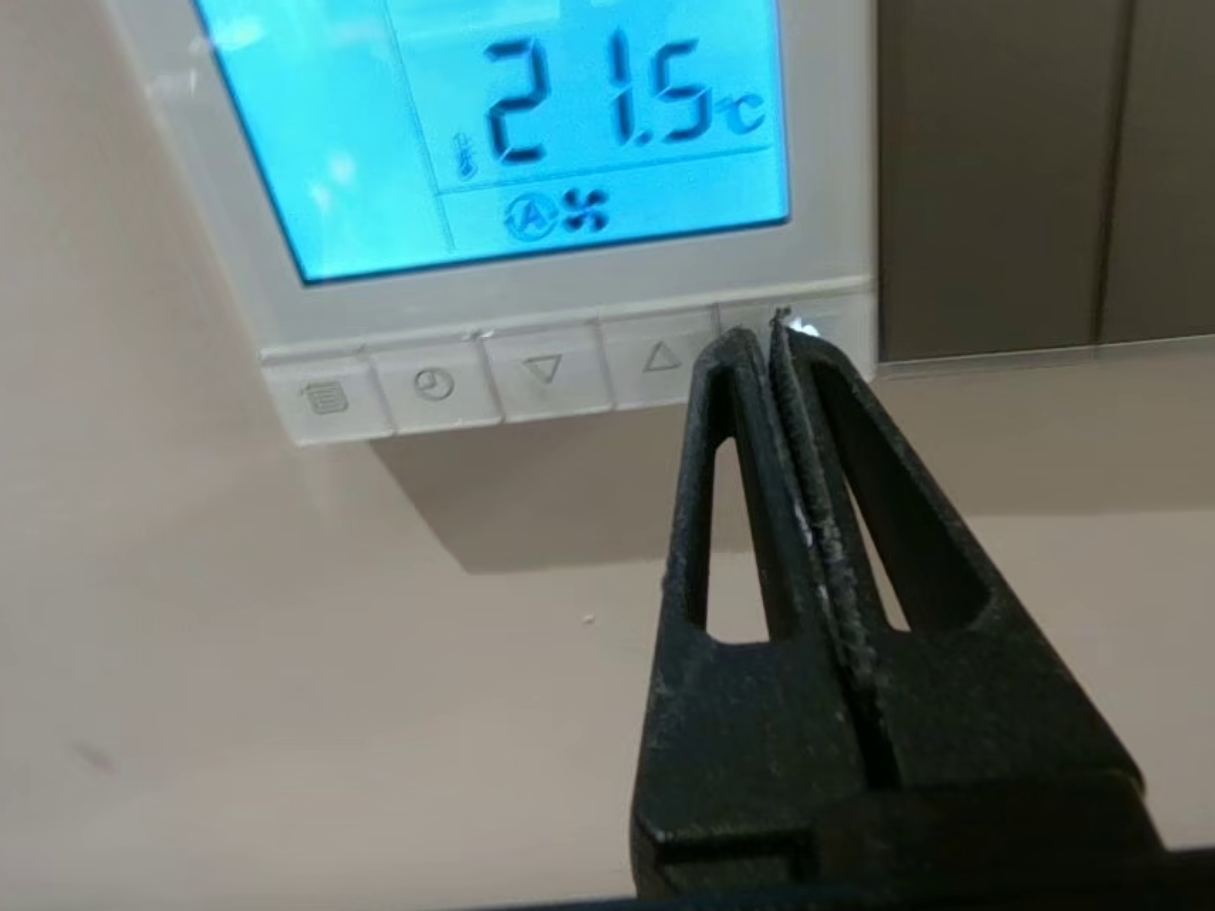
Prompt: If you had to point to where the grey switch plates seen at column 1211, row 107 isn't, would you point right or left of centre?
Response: Left.

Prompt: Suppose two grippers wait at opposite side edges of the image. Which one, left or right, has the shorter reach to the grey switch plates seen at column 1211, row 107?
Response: Right.

